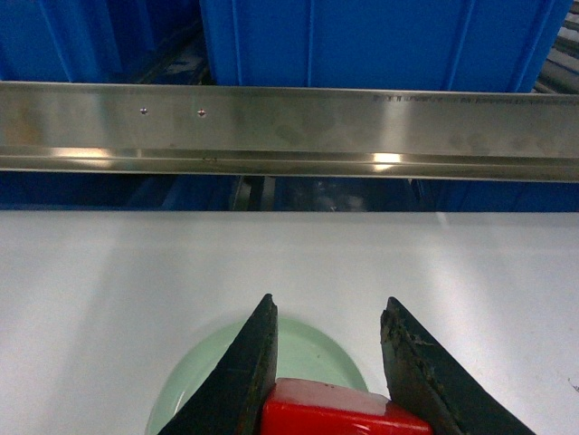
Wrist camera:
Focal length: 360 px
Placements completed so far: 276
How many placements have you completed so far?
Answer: 276 placements
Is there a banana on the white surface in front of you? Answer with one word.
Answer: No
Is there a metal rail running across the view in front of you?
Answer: Yes, a metal rail runs across the upper part of the view.
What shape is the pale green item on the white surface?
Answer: Round, like a disc
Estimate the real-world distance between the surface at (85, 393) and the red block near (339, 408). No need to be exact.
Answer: Approximately 13 inches.
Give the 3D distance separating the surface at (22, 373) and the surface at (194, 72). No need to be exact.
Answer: My estimate is 13 inches.
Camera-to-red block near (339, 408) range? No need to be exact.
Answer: Somewhere near 3 inches.
